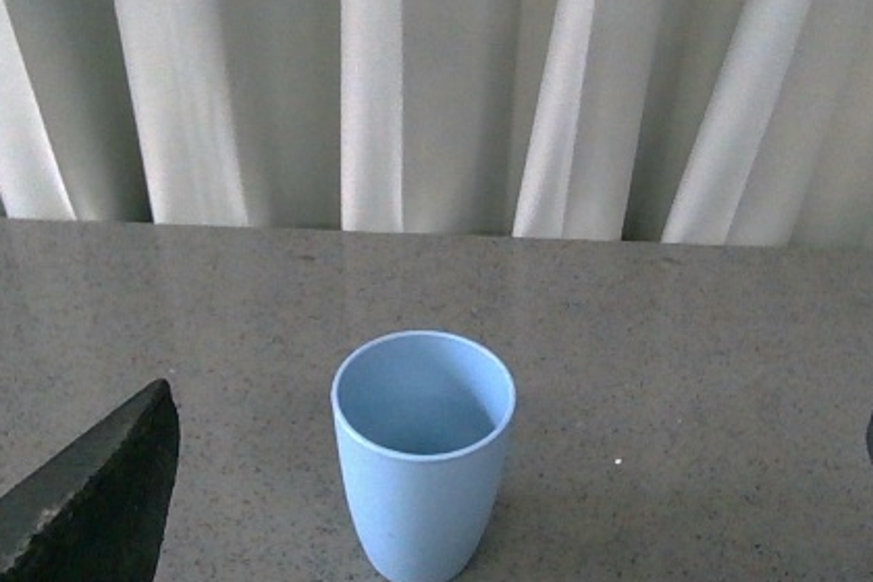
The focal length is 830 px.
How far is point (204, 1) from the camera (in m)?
0.558
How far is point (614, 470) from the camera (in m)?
0.459
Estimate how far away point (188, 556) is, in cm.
40.5
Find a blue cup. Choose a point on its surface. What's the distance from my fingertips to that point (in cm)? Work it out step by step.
Where the fingertips would meet: pixel (510, 411), depth ≈ 10.2 cm
Blue cup: pixel (422, 400), depth ≈ 40.7 cm
Ahead = object depth - fingertip depth = 40.7 - 10.2 = 30.5 cm
Right of the fingertips ≈ -1.6 cm
Down from the fingertips ≈ 5.9 cm
Total distance = sqrt(ahead^2 + right^2 + down^2) = sqrt(30.5^2 + (-1.6)^2 + 5.9^2) = 31.1 cm
